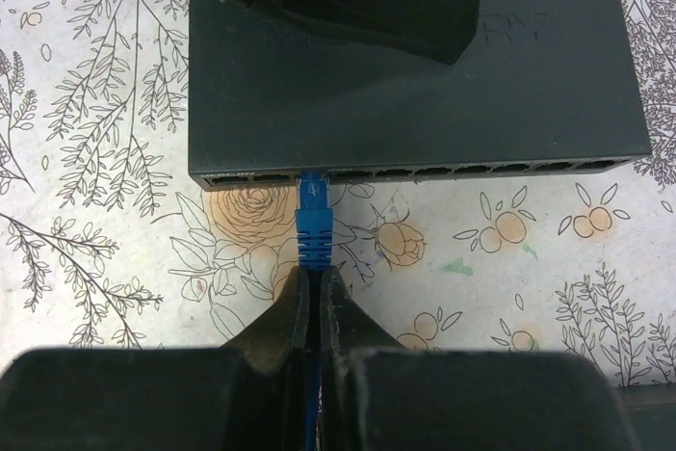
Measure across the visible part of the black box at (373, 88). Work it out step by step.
Actual size ≈ 15.4 cm
Edge pixels: (190, 88), (637, 88)
Apparent size = 637 - 190 = 447 px
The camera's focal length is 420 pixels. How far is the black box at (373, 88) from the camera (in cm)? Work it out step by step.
Distance from the camera = focal length · actual size / apparent size = 420 · 15.4 / 447 = 14.5 cm
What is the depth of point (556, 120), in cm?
14.1
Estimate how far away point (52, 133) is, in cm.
16.2
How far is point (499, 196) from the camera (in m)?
0.163
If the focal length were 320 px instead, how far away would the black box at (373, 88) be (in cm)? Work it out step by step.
Distance from the camera = focal length · actual size / apparent size = 320 · 15.4 / 447 = 11.0 cm
